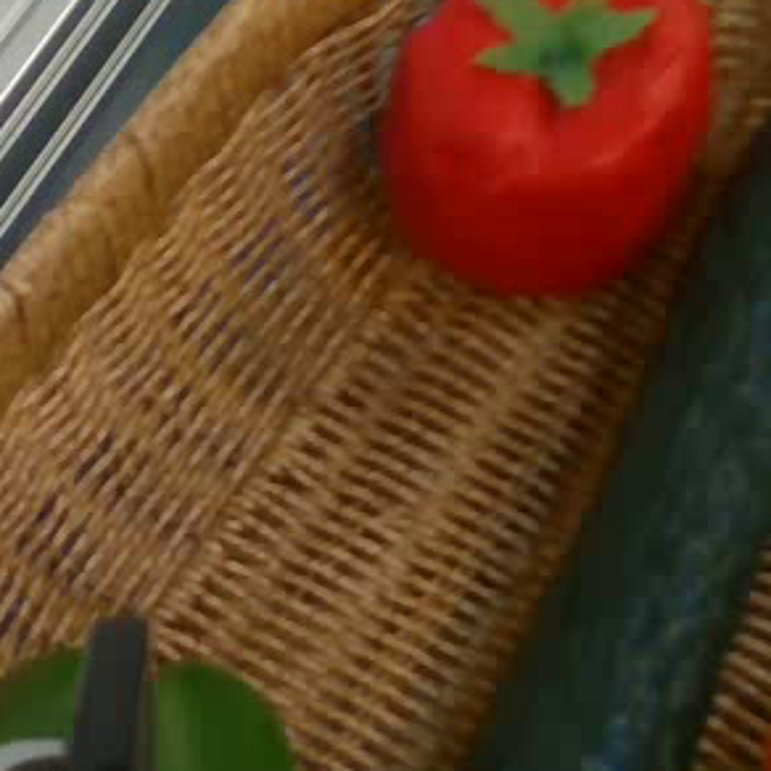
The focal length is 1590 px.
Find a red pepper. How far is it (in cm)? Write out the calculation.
Location: (545, 109)
Edges: (391, 75), (701, 153)
Size in pixels = √((701 - 391)² + (153 - 75)²) = 320 px
Physical size ≈ 6.8 cm
Depth = focal length · physical size / size in pixels = 1590 · 6.8 / 320 = 33.8 cm
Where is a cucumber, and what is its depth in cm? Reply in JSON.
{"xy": [730, 436], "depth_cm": 31.0}
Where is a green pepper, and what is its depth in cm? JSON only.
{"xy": [212, 751], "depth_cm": 27.8}
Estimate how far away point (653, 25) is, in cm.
33.5
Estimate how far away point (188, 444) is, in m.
0.358
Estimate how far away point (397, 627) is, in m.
0.344
